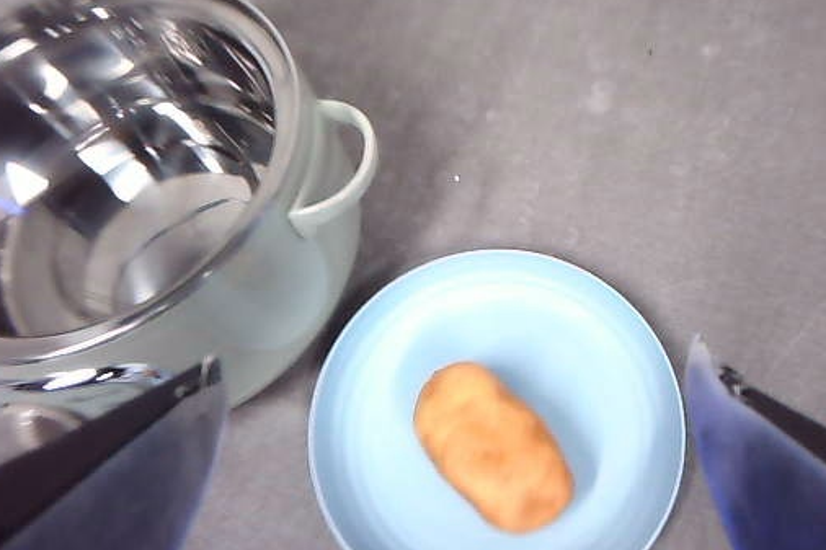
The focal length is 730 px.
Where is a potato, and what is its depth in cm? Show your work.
Position in the image: (493, 444)
Endpoints: (426, 383), (559, 516)
Span in pixels = sqrt((559 - 426)^2 + (516 - 383)^2) = 188 px
Actual span ≈ 9.1 cm
Depth = focal length * actual span / span in pixels = 730 * 9.1 / 188 = 35.3 cm
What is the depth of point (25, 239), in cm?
45.4
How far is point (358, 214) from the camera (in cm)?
45.1
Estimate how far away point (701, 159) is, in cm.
48.0
